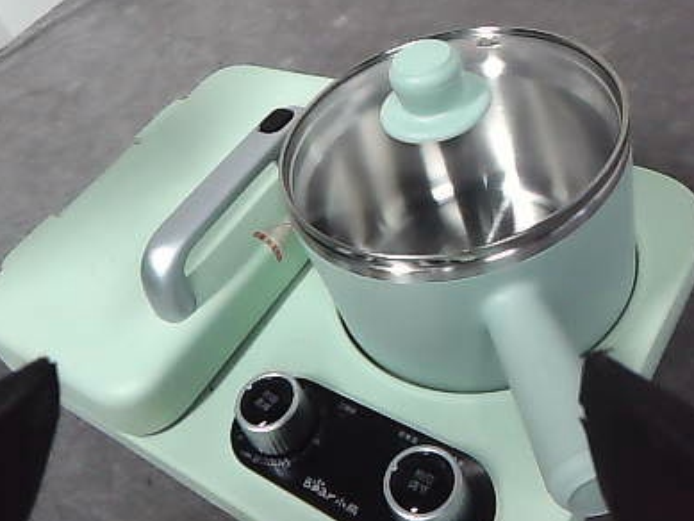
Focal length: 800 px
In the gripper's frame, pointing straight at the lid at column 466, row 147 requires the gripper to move down.
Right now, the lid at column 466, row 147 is 24.2 cm from the gripper tips.
